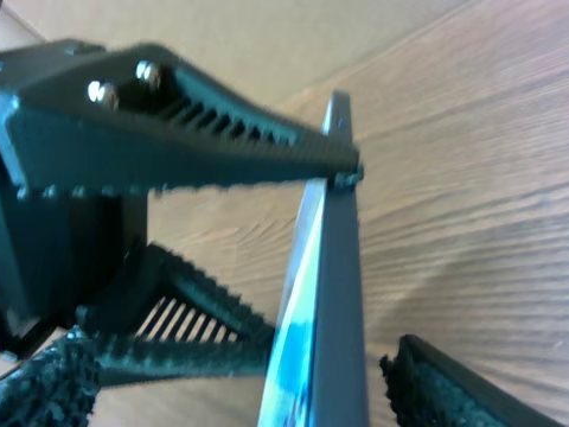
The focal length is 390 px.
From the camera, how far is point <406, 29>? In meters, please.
About 0.470 meters
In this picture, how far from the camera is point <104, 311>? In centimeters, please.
About 14.1 centimeters
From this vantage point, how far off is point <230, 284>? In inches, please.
About 17.0 inches
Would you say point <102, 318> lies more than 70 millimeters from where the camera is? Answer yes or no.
Yes
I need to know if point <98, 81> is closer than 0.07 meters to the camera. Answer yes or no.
No
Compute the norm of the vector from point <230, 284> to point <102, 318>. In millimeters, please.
About 297 millimeters
